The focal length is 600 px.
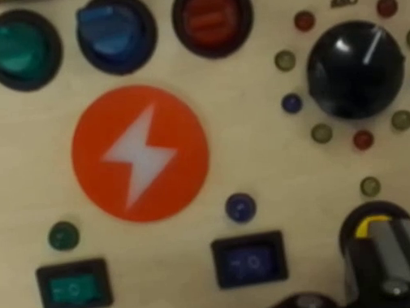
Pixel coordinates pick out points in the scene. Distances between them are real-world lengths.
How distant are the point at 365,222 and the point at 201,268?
5.0 cm

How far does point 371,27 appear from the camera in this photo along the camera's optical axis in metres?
0.159

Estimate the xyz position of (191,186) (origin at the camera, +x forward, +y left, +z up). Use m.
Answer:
(0.175, 0.004, -0.010)

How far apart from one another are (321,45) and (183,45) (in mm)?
39

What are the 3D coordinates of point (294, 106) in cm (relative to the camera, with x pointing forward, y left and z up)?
(16.8, -2.5, 1.4)

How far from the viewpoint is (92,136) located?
179 mm

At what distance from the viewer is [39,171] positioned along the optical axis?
18.4 cm

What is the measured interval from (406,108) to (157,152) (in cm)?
7.3

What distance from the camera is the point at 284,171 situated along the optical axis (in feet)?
0.561

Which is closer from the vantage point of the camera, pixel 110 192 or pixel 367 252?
pixel 367 252

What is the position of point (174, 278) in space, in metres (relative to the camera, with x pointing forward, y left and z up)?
(0.179, 0.009, -0.037)

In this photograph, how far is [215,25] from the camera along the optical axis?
0.169 meters

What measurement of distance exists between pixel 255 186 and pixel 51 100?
0.211ft

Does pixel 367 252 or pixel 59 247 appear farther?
pixel 59 247

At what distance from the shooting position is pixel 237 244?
17.4 centimetres

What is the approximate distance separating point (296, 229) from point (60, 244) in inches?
2.76

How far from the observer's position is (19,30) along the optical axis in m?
0.174

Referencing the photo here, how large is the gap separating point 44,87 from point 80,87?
11mm

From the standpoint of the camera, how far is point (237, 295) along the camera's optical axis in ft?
0.578

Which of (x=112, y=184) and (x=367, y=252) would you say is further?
(x=112, y=184)

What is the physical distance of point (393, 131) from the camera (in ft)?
0.542
